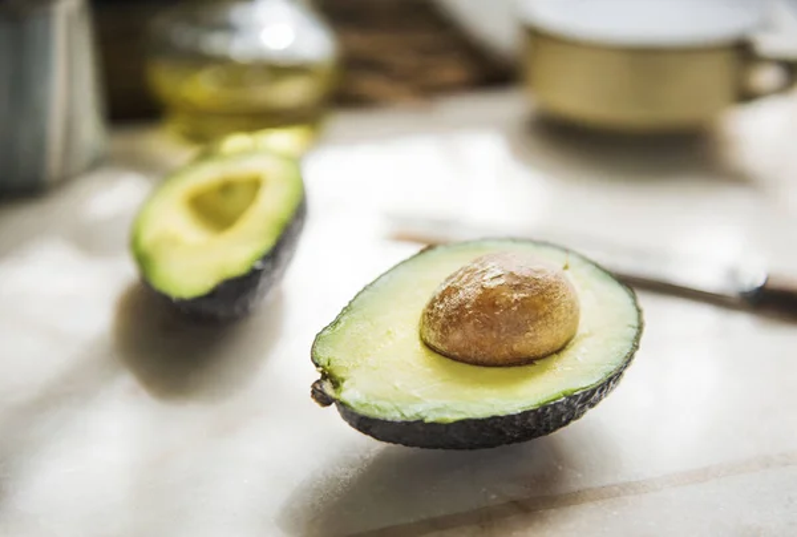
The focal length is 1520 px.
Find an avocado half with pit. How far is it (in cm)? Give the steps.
Location: (477, 346)
Edges: (312, 386), (642, 317)
Span in the image = sqrt((642 - 312)^2 + (386 - 317)^2) = 337 px
True span: about 9.9 cm
Depth = focal length * true span / span in the image = 1520 * 9.9 / 337 = 44.7 cm
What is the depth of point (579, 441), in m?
0.48
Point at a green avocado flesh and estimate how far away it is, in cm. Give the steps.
Location: (448, 386)
Edges: (315, 362), (639, 324)
Span in the image = sqrt((639 - 315)^2 + (362 - 324)^2) = 326 px
True span: about 9.5 cm
Depth = focal length * true span / span in the image = 1520 * 9.5 / 326 = 44.3 cm
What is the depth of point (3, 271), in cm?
58.9
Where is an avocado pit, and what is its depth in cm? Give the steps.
Location: (501, 311)
Edges: (420, 324), (577, 299)
Span in the image = sqrt((577 - 420)^2 + (324 - 299)^2) = 159 px
True span: about 4.7 cm
Depth = focal length * true span / span in the image = 1520 * 4.7 / 159 = 44.9 cm
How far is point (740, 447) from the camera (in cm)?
48.2
